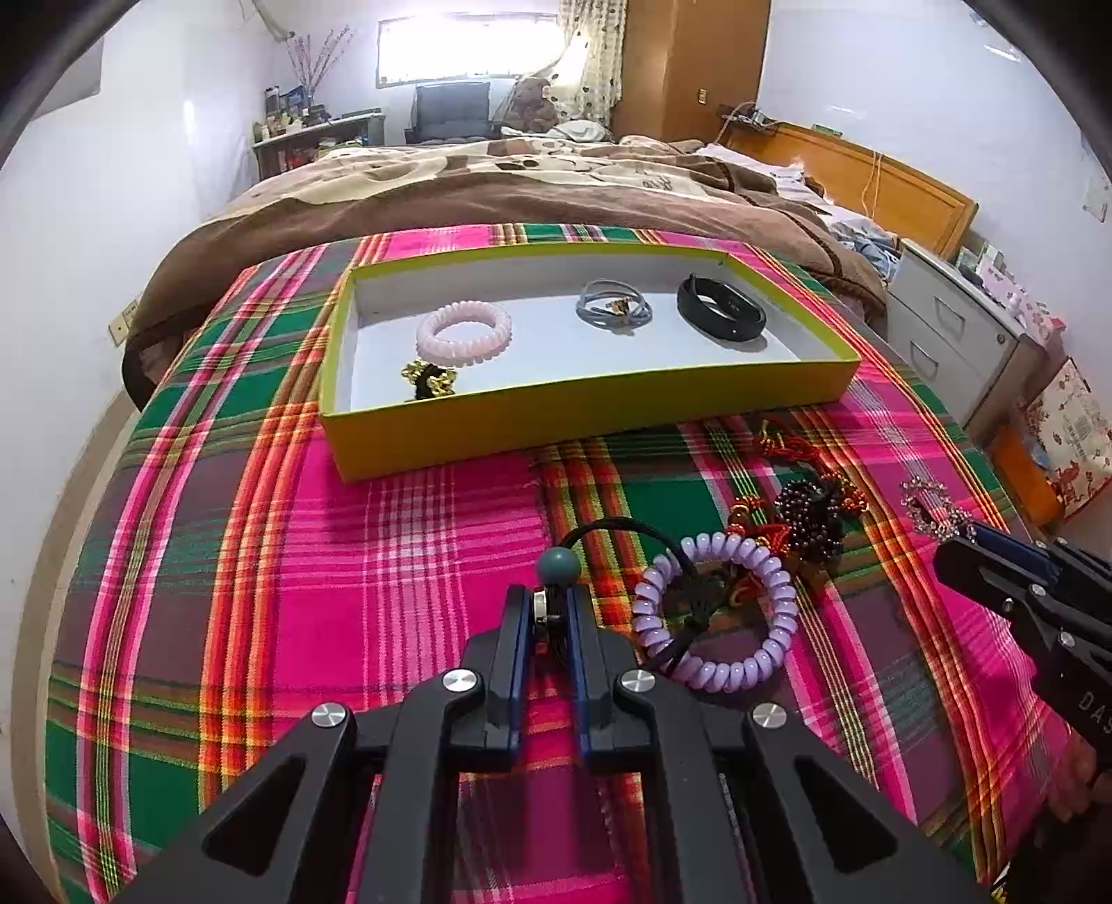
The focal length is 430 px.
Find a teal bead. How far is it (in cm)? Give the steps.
Location: (557, 566)
Edge pixels: (536, 566), (579, 566)
Size in the image = 579 - 536 = 43 px
Actual size ~ 1.3 cm
Distance from the camera = focal length * actual size / size in the image = 430 * 1.3 / 43 = 13.0 cm
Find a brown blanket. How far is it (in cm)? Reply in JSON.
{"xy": [723, 208], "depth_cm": 75.2}
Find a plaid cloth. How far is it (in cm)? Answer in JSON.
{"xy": [241, 588], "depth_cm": 12.1}
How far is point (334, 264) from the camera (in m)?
0.300
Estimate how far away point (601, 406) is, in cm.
16.4
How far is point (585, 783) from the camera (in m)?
0.096
